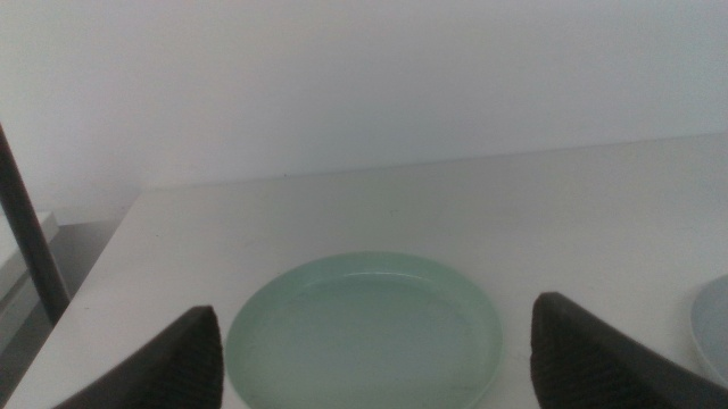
need to line the fingers up with the thin dark pole, which way, left or right?
=> Left.
how do i move the hand so it points straight at the pale mint green bowl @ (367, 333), left/right and up/down
Answer in centimeters.
=> Left by 0.2 centimeters; down by 15.4 centimeters.
Ignoring left-right and up-down, how far ahead of the fingers along the gripper's axis is the thin dark pole, in centimeters?
=> Approximately 27.1 centimeters.
If we only count the gripper's forward direction, how far is the pale mint green bowl from the fingertips, in centimeters?
=> Approximately 21.3 centimeters.
